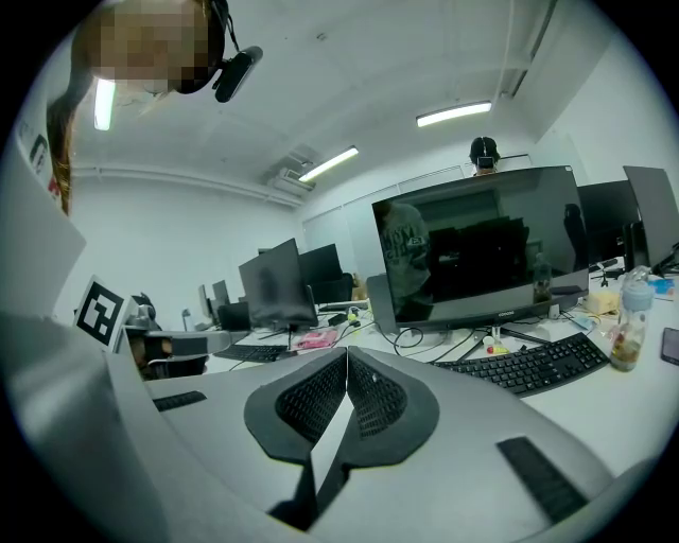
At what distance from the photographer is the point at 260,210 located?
10.263 feet

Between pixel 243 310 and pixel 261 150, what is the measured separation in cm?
294.3

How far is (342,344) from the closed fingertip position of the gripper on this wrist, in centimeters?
56.6

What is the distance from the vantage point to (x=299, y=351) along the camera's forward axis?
610 millimetres

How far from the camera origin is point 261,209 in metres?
3.153

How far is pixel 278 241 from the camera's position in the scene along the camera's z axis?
134.00 inches

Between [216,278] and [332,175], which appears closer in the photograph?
[216,278]

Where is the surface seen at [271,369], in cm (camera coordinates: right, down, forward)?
(-4.1, 5.2, 7.3)

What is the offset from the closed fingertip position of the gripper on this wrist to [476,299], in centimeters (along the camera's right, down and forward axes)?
(33.4, 1.8, 23.0)

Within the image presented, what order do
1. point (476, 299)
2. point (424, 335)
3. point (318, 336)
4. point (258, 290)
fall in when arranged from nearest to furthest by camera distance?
point (476, 299) < point (424, 335) < point (318, 336) < point (258, 290)

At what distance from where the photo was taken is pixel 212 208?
2287 mm

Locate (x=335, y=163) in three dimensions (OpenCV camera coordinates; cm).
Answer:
(-18.9, -180.7, 239.1)

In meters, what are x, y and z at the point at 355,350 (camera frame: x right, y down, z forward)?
(0.006, 0.051, 0.097)

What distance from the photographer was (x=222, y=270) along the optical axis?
233.3cm

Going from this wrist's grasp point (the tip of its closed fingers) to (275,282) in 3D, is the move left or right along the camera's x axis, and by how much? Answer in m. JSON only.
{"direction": "left", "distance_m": 0.328}

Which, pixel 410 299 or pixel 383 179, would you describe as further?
pixel 383 179

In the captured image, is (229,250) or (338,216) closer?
(229,250)

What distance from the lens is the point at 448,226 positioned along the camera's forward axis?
1.130ft

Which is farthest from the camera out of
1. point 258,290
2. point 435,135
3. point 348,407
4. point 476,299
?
point 435,135

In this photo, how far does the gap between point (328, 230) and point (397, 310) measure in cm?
321.1

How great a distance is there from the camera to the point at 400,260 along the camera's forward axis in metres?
0.409

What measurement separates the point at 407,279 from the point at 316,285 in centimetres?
75.4

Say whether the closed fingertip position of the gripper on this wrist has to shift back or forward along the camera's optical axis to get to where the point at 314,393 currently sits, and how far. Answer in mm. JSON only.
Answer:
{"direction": "back", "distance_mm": 34}

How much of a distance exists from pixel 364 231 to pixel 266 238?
205.5 cm

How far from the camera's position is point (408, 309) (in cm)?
41.8

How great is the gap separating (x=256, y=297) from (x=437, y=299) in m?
0.904

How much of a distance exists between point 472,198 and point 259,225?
358.7cm
